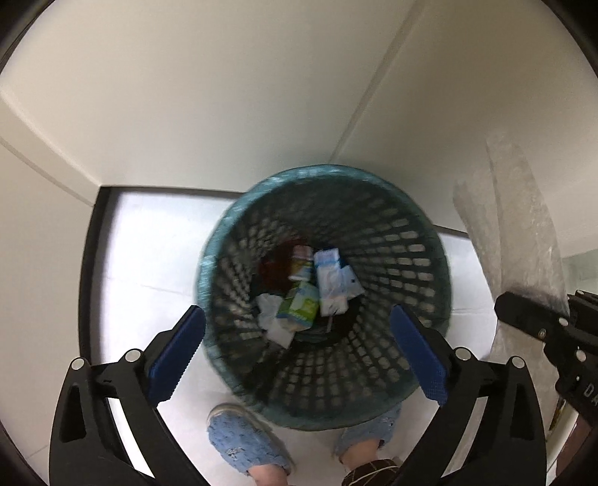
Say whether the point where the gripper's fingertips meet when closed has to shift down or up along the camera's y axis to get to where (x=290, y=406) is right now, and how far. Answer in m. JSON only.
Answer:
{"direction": "down", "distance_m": 0.128}

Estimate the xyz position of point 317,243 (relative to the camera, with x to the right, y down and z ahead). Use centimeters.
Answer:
(3.7, -0.5, 41.3)

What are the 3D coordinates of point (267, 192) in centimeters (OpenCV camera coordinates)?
(-2.9, -5.1, 21.4)

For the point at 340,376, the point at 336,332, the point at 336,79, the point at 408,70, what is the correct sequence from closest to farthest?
the point at 408,70
the point at 336,79
the point at 340,376
the point at 336,332

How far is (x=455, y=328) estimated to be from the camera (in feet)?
1.58

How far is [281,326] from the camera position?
0.39 m

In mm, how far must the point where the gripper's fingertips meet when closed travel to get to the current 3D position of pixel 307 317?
262

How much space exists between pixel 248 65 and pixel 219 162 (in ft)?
0.53

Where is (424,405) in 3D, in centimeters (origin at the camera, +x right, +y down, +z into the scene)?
(34.2, 42.6, 43.6)

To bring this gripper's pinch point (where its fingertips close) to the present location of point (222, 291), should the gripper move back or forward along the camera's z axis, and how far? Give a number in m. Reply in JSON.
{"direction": "forward", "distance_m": 0.100}

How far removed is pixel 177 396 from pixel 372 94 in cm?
59.9

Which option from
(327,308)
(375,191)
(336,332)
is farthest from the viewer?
(336,332)

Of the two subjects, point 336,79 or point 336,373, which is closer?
point 336,79

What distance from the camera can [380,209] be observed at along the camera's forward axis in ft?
0.87

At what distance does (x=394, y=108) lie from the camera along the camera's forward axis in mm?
155

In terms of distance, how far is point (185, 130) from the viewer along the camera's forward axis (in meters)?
0.21

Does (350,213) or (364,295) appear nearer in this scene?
(350,213)

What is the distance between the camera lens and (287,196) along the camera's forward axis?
24.5cm

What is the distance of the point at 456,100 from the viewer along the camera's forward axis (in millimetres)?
123

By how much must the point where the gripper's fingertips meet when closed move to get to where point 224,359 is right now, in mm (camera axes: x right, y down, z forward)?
(-66, 67, 53)

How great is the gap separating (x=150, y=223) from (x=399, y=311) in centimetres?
51.2

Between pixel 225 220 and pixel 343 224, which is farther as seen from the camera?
pixel 343 224

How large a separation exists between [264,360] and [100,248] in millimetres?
476

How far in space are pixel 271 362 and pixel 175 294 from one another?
26.4 centimetres

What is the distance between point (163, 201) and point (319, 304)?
40.0 cm

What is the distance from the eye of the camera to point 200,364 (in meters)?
0.40

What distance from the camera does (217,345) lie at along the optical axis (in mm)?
184
